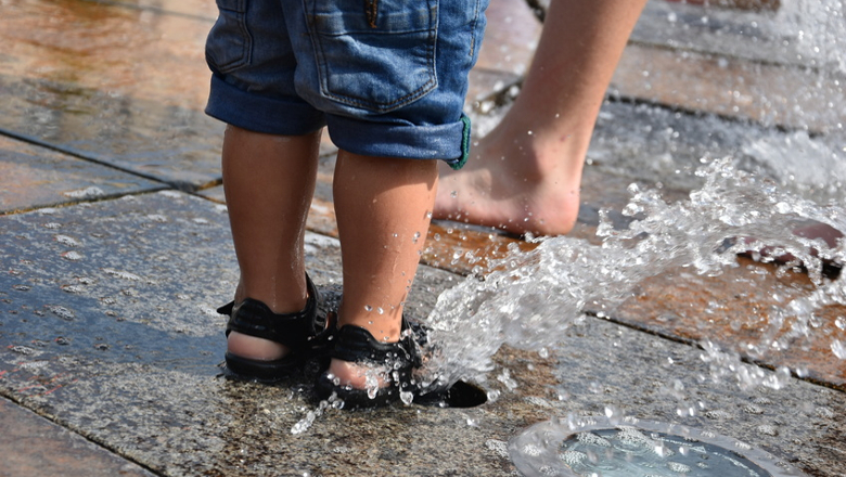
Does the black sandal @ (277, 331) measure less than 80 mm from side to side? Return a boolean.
true
